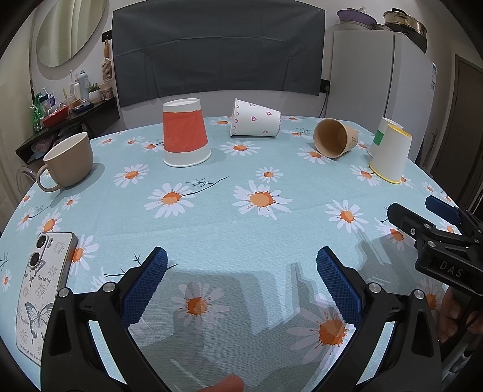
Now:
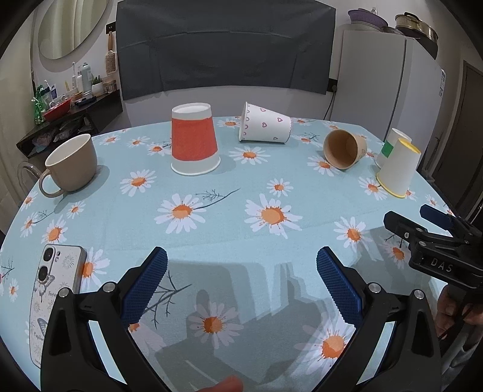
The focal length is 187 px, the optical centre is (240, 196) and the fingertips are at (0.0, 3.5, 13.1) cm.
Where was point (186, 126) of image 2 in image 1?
[176, 118]
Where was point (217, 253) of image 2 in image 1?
[204, 234]
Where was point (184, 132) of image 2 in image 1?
[175, 124]
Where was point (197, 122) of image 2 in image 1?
[187, 115]
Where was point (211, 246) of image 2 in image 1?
[198, 228]
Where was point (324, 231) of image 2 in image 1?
[315, 212]
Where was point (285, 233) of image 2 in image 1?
[274, 214]
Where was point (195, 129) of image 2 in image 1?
[185, 121]
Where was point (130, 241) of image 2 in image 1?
[120, 226]
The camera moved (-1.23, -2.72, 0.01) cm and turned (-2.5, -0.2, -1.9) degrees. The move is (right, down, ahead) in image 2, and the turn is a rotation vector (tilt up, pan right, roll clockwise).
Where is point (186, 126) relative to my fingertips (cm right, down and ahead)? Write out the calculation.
Same point in image 1: (176, 118)
Lens distortion: too large to triangulate
Depth ~ 21.8 cm
Right of the camera ~ -7.0 cm
Down from the camera ~ -9.0 cm
From the fingertips = (right, down, depth) - fingertips = (-7.0, -9.0, 21.8) - (0.0, 3.5, 13.1) = (-7.0, -12.5, 8.7) cm
Between the fingers? no
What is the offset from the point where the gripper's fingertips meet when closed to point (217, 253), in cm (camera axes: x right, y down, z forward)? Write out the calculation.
Same point in image 1: (204, 234)
Lens distortion: small
Without the rotation = (204, 234) rotated by (2.5, 0.2, 1.9) degrees = (204, 224)
Shift in y = 224 - 253 = -29 px
Pixels from centre = 224 - 196 = 28 px
Depth = (focal length * move down - pixels from centre * move ahead) / shift = (187 * (-2.72) - 28 * 0.01) / (-29) = (-508.64 - 0.28) / (-29) = -508.92 / (-29) = 17.5 cm
Right of the camera ~ -2.3 cm
Down from the camera ~ 5.6 cm
From the fingertips = (right, down, depth) - fingertips = (-2.3, 5.6, 17.5) - (0.0, 3.5, 13.1) = (-2.3, 2.1, 4.4) cm
Between the fingers? no
